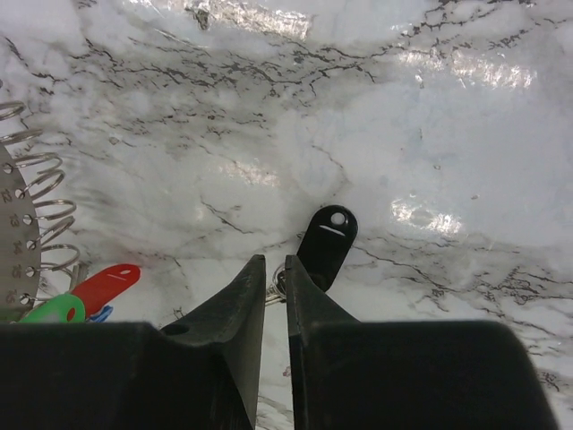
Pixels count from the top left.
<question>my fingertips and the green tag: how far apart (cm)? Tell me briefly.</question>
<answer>The separation between the fingertips and the green tag measures 8.9 centimetres.</answer>
